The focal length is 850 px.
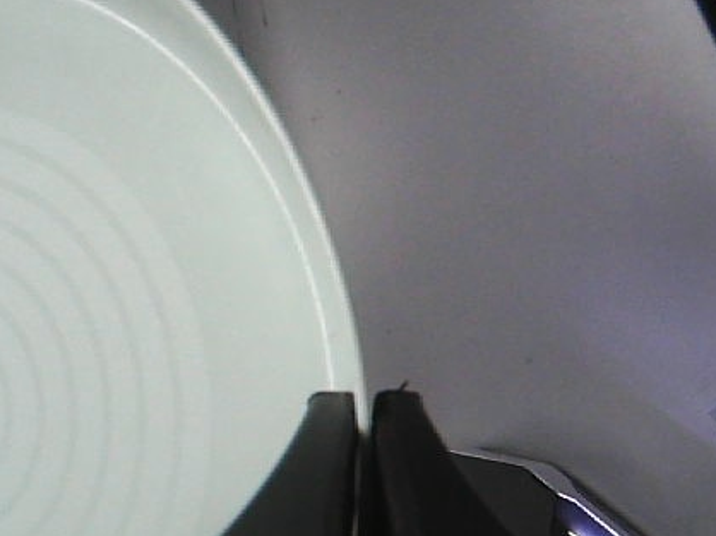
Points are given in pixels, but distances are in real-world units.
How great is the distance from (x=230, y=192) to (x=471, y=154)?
1.05 metres

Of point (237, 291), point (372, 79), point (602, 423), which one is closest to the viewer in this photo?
point (237, 291)

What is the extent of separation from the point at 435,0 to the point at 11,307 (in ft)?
3.76

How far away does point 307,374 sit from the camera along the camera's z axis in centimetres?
14.5

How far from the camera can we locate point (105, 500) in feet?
0.52

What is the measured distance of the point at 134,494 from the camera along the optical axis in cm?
15.6

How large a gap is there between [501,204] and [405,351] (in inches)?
9.53

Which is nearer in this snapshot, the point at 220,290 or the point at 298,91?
the point at 220,290

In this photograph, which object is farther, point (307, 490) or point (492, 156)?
point (492, 156)

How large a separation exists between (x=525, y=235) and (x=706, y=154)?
0.25 metres

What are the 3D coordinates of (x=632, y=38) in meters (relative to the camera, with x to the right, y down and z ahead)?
(0.372, -0.311, 1.141)

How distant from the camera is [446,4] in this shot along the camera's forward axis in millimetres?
1218

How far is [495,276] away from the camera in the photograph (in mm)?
1151

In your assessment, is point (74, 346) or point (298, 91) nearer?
point (74, 346)

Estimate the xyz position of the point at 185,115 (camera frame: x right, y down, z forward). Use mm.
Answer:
(-31, -28, 153)

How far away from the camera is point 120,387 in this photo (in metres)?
0.16

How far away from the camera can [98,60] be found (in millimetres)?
157

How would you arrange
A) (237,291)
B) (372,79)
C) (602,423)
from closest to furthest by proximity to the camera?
(237,291) < (602,423) < (372,79)

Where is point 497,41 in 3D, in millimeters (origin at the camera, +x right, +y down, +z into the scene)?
(197, -320, 1187)

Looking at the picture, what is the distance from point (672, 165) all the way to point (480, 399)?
1.300ft

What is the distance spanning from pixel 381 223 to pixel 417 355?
0.637ft

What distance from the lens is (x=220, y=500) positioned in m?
0.15

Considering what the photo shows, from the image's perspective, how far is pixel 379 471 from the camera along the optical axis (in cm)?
9.7
